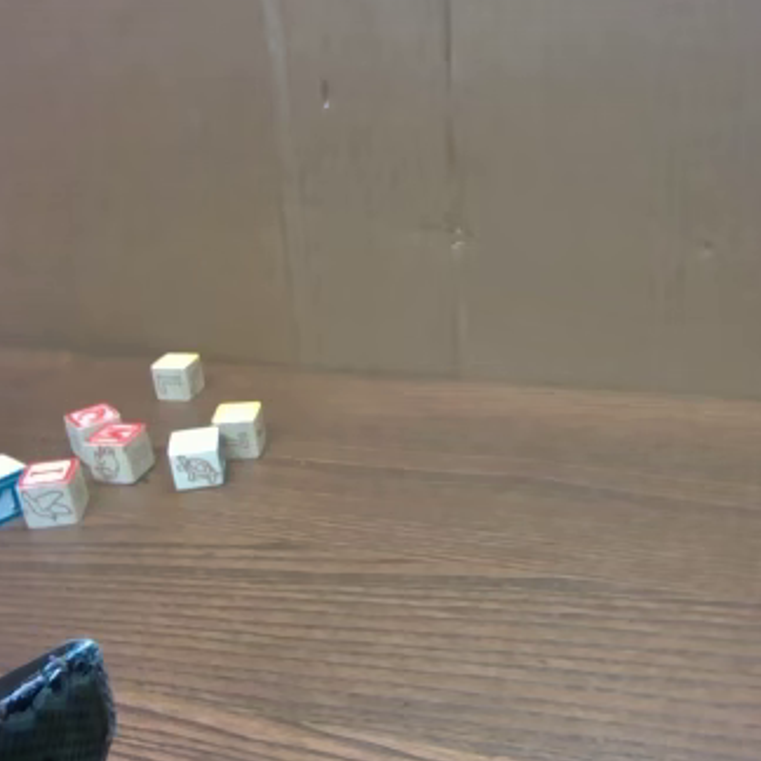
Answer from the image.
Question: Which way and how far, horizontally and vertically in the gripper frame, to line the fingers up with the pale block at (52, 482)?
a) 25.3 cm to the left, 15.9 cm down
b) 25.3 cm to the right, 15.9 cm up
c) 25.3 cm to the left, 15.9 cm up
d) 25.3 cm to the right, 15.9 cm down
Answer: a

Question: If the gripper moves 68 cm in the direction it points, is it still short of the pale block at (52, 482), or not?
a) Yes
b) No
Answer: b

